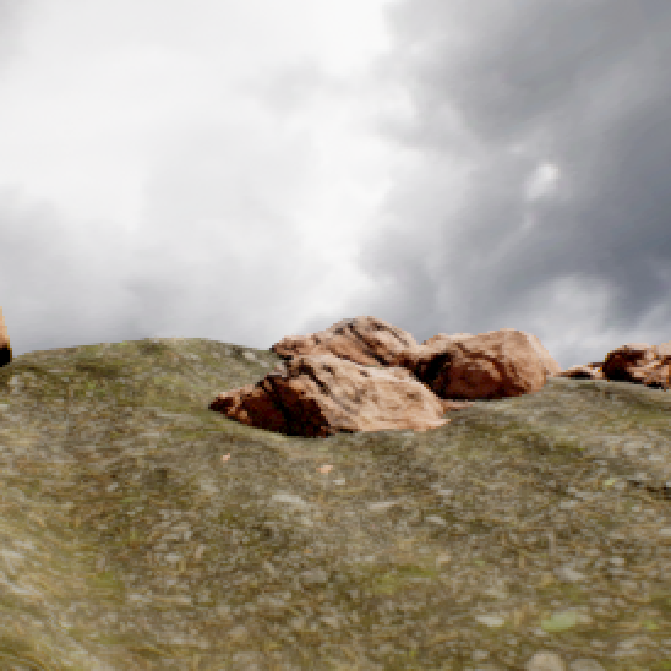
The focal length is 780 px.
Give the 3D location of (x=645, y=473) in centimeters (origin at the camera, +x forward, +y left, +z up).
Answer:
(3959, -1540, -704)

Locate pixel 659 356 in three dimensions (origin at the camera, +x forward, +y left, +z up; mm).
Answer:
(61580, -25058, -1814)

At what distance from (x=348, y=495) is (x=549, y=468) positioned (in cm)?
1095

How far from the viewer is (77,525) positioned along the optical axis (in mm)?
40456

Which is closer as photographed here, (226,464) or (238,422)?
(226,464)

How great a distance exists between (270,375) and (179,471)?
14.6m

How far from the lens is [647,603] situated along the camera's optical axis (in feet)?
96.0

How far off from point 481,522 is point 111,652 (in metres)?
18.5

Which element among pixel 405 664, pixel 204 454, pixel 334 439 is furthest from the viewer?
pixel 334 439

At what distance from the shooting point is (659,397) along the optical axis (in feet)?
168

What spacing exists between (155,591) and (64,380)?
117 feet

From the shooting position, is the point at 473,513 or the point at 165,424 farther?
the point at 165,424

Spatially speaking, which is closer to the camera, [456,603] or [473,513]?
[456,603]

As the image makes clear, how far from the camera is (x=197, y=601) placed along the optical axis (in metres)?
32.4

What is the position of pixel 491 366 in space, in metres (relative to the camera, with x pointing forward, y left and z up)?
(59.83, -11.69, -2.52)

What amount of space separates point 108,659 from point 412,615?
1132cm

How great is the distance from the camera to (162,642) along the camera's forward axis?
2893 cm

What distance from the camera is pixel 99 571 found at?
114 feet

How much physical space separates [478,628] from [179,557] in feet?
47.2

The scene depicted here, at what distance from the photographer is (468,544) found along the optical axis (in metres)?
36.2

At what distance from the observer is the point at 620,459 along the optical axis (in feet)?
138

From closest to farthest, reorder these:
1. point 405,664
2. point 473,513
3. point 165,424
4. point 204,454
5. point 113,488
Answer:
point 405,664 → point 473,513 → point 113,488 → point 204,454 → point 165,424

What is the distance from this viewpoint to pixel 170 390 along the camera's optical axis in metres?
65.3
